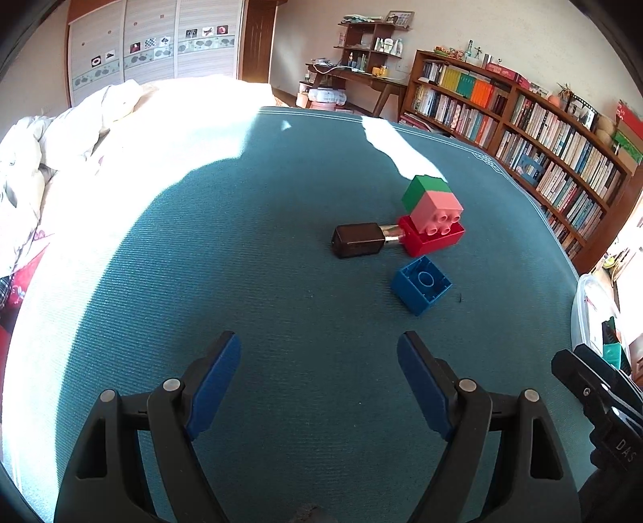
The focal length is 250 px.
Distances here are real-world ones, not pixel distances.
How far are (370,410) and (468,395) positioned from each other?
0.230 ft

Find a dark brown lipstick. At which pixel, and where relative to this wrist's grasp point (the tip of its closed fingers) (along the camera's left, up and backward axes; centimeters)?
(357,240), offset (-2.8, 5.5, -4.1)

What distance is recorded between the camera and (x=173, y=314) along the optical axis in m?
0.136

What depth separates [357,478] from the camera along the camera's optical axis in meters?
0.092

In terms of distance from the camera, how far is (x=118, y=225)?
6.88 inches

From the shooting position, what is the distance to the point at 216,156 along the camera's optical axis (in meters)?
0.259

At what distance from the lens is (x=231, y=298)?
15.0cm

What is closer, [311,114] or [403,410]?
[403,410]

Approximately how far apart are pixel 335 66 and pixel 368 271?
8.080 ft

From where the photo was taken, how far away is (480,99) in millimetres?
1030

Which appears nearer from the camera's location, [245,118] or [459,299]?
[459,299]

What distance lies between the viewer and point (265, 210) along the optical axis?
0.672 ft

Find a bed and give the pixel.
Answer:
[80, 141]

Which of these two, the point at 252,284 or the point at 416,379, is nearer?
the point at 416,379

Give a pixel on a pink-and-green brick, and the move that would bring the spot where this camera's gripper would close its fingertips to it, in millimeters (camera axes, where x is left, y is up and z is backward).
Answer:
[431,201], offset (-84, 84, -32)

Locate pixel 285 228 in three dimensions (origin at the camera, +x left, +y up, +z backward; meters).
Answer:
(0.026, 0.032, -0.194)

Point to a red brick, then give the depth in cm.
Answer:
[431,239], 18.3 cm

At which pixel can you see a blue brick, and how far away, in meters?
(420,284), 0.157 meters

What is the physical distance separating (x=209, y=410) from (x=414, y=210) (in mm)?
189

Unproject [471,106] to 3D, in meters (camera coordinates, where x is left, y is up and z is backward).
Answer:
(-0.996, 1.052, -1.111)

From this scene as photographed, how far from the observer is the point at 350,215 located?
0.215m

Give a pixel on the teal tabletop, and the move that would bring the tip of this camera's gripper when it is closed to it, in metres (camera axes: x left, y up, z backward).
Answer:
(241, 262), offset (0.053, 0.040, -0.038)

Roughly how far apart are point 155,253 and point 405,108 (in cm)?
199.2
